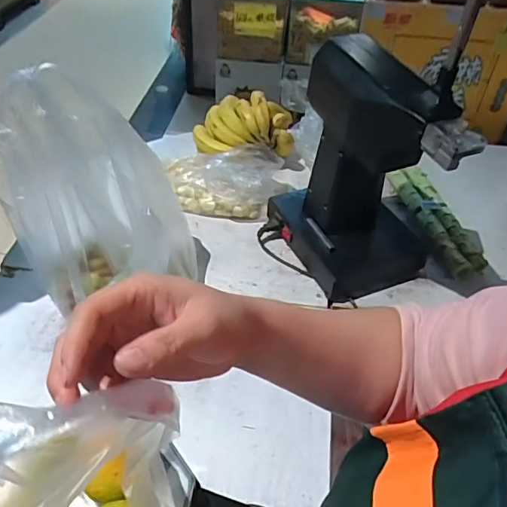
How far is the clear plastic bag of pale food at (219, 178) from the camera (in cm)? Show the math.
Edges: (169, 178), (284, 162)
Physical size ≈ 24.9 cm
Apparent size = √((284 - 169)² + (178 - 162)²) = 116 px
Focal length ≈ 490 px
Depth = focal length · physical size / apparent size = 490 · 24.9 / 116 = 105.2 cm
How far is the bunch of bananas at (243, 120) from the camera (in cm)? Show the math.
Edges: (193, 130), (292, 136)
Physical size ≈ 22.4 cm
Apparent size = √((292 - 193)² + (136 - 130)²) = 99 px
Depth = focal length · physical size / apparent size = 490 · 22.4 / 99 = 110.9 cm
